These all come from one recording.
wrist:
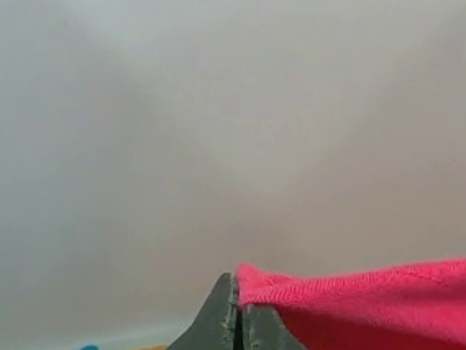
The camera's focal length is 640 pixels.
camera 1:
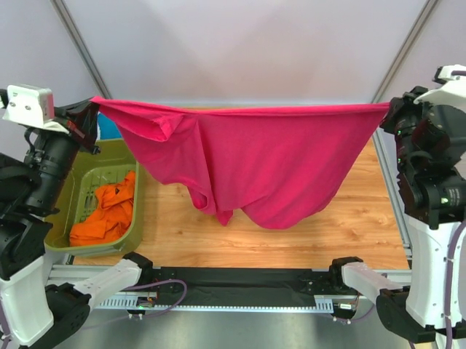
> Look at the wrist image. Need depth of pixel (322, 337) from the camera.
0.140 metres
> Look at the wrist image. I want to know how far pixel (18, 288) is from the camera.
0.860 metres
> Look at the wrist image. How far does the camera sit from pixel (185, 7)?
0.706 metres
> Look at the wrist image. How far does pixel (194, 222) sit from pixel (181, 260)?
0.065 metres
